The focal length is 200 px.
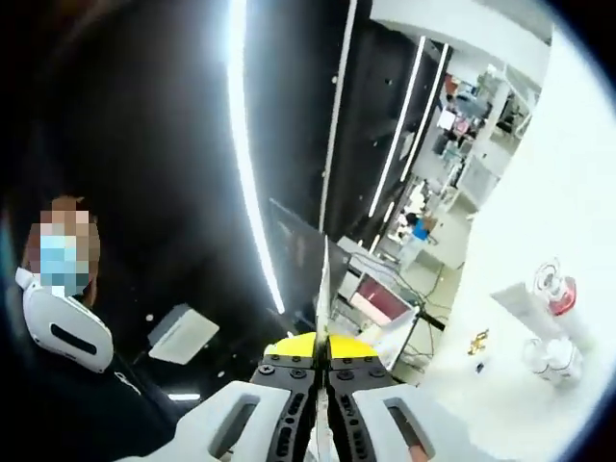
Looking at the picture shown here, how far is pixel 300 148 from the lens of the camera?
2.62 meters

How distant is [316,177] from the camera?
328.6 cm

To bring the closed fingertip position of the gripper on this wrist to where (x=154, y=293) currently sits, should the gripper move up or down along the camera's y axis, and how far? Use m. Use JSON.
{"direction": "down", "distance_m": 0.581}

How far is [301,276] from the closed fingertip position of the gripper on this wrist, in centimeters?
89.0

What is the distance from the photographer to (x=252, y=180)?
6.473 feet

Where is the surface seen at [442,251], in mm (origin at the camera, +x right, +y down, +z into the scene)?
(1778, 175, 2568)

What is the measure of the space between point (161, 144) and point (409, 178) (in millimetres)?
5628

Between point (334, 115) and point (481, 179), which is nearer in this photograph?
point (481, 179)

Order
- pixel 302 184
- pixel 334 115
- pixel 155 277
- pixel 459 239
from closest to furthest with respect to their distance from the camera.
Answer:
pixel 155 277 < pixel 459 239 < pixel 334 115 < pixel 302 184

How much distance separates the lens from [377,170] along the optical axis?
15.613 feet

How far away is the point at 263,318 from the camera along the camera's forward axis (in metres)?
4.10

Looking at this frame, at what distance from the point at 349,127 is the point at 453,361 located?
11.637 feet

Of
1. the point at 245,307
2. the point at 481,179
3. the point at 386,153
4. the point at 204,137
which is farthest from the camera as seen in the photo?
the point at 386,153

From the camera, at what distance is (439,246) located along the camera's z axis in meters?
2.54

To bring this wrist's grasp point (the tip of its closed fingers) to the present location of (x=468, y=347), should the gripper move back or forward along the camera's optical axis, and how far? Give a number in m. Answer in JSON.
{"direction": "forward", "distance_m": 0.235}

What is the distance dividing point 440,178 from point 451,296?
3.51 metres

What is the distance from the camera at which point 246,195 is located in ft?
6.68

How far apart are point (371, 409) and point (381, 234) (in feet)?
19.64

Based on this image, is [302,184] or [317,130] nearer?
[317,130]

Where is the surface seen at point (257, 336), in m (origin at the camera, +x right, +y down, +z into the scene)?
(-1.474, 2.284, 4.243)

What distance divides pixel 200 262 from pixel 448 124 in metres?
5.68

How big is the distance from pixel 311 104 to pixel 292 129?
17.60 inches

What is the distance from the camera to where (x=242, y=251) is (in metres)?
2.74

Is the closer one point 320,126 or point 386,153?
point 320,126

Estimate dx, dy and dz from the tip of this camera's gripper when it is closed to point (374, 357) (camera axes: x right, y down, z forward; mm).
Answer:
(12, -6, -55)

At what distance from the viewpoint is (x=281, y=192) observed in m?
2.87

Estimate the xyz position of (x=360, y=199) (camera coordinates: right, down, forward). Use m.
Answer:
(1.028, -1.014, 5.017)
